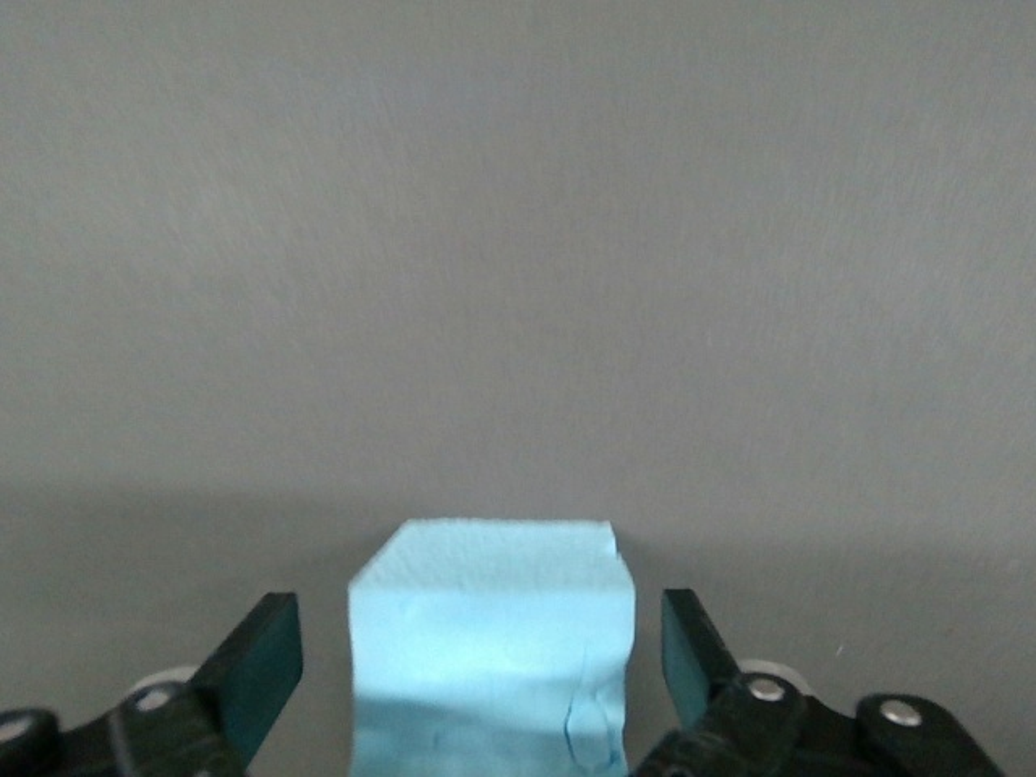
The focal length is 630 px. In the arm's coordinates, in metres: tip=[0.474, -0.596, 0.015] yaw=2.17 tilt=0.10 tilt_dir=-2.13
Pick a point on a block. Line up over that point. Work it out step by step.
Block: at (488, 649)
Where the gripper would land: (483, 632)
Error right in the picture ≈ 0.005 m
Error up in the picture ≈ 0.007 m (as if seen from straight overhead; perspective puts the point's pixel below the landing spot)
Picture right, in the arm's axes = (cos(yaw), sin(yaw)) = (cos(2.17), sin(2.17)) = (-0.564, 0.826)
Picture up, in the arm's axes = (-sin(yaw), cos(yaw)) = (-0.826, -0.564)
Move = error right · picture right + error up · picture up = 0.005 · (-0.564, 0.826) + 0.007 · (-0.826, -0.564) = (-0.009, 0.000) m
Target = tip + move = (0.474, -0.596) + (-0.009, 0.000) = (0.465, -0.596) m
Length of the move = √((-0.009)² + 0.000²) = 0.009 m
Already lined up (within 0.02 m)? 0.009 < 0.02, so yes
